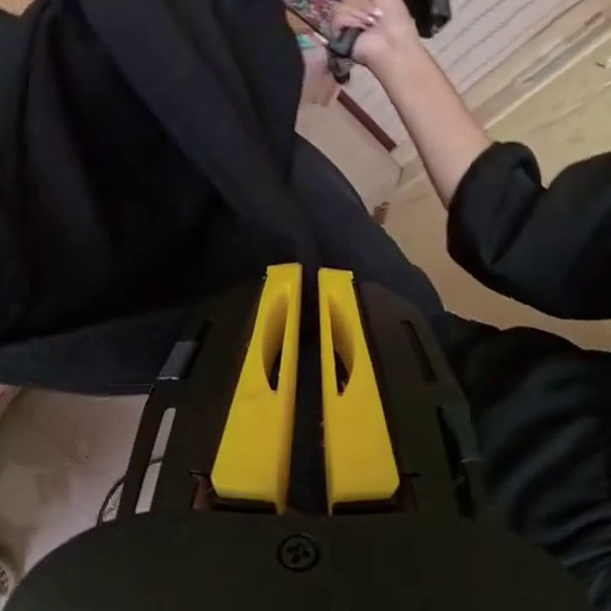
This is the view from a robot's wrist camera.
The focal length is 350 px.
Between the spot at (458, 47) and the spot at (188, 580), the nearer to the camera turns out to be the spot at (188, 580).
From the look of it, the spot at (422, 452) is seven centimetres from the camera.
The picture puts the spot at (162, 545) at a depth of five centimetres.
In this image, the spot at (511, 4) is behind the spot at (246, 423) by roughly one hundred twenty-nine centimetres.
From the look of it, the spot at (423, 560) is five centimetres from the camera.
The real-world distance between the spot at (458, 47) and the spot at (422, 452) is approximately two hundred forty-one centimetres.
